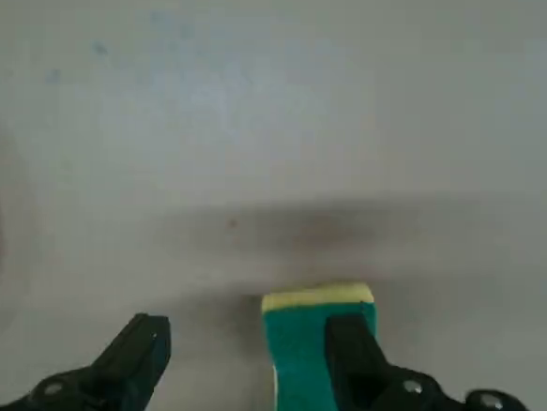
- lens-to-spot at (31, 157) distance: 23.4 centimeters.
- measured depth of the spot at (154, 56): 22.5 centimeters.
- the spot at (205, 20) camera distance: 22.2 centimeters.
